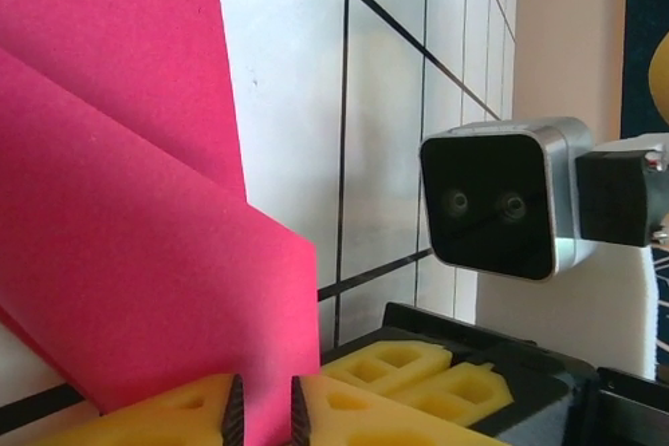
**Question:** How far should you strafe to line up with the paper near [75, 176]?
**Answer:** left 0.026 m

